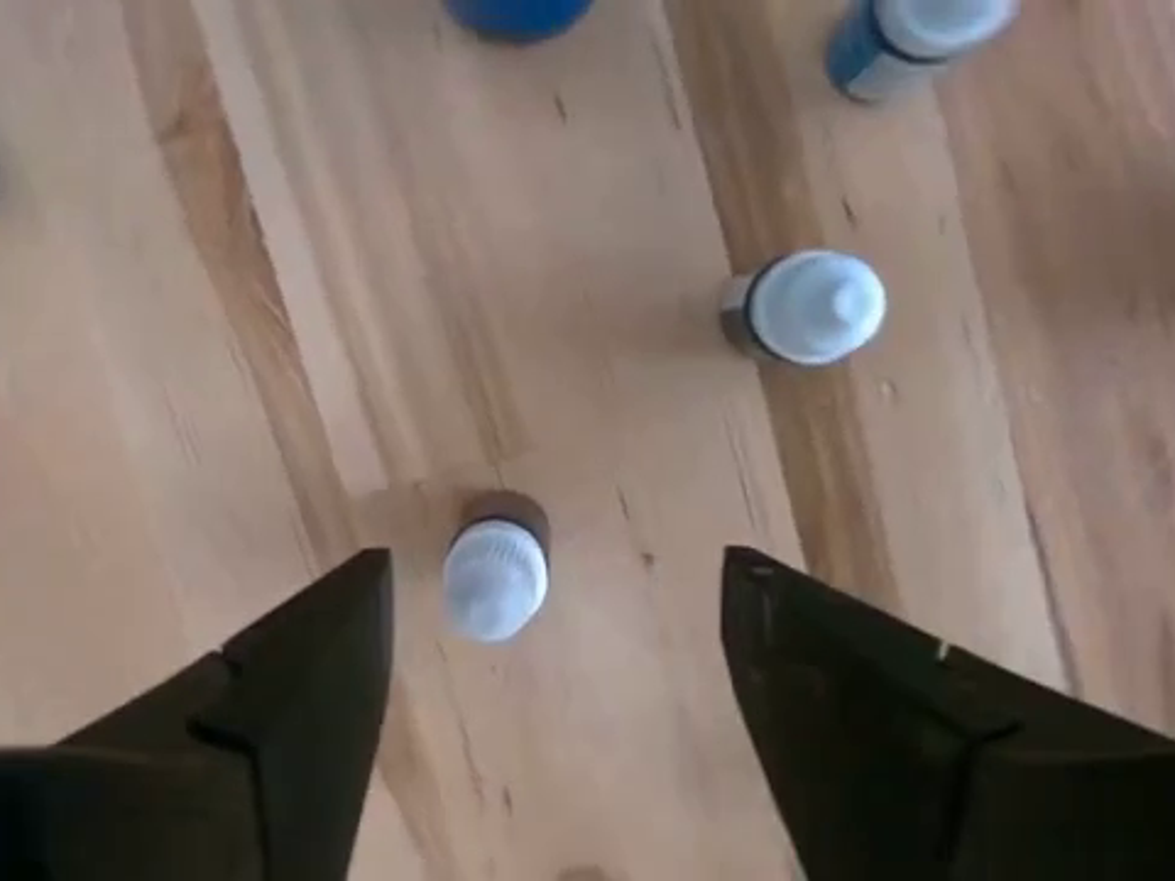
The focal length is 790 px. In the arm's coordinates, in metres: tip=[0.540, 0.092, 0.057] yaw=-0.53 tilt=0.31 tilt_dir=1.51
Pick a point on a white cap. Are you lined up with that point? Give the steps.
White cap: at (495, 576)
Going straight down, the gripper lands at: (580, 508)
Gap right in the picture ≈ -0.012 m
Gap up in the picture ≈ -0.005 m
Picture right, in the arm's axes = (cos(yaw), sin(yaw)) = (cos(-0.53), sin(-0.53)) = (0.863, -0.506)
Picture up, in the arm's axes = (-sin(yaw), cos(yaw)) = (0.506, 0.863)
Move = gap right × picture right + gap up × picture up = -0.012 × (0.863, -0.506) + (-0.005) × (0.506, 0.863) = (-0.013, 0.002) m
New position = tip + move = (0.540, 0.092) + (-0.013, 0.002) = (0.527, 0.094) m
Length of the move = √((-0.013)² + 0.002²) = 0.013 m
Lined up (within 0.02 m)? 0.013 < 0.02, so yes
